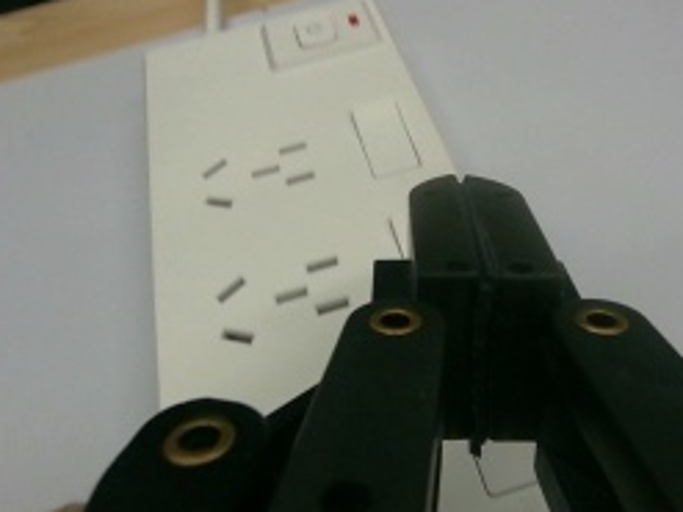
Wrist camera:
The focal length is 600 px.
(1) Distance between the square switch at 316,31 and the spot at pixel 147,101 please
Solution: around 6.2 centimetres
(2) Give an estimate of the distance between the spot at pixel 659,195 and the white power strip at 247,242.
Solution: around 12.5 centimetres
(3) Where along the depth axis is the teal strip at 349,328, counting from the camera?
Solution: not visible
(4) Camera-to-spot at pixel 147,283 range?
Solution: around 19.5 centimetres
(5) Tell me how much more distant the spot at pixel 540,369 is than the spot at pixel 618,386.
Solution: around 2.0 centimetres
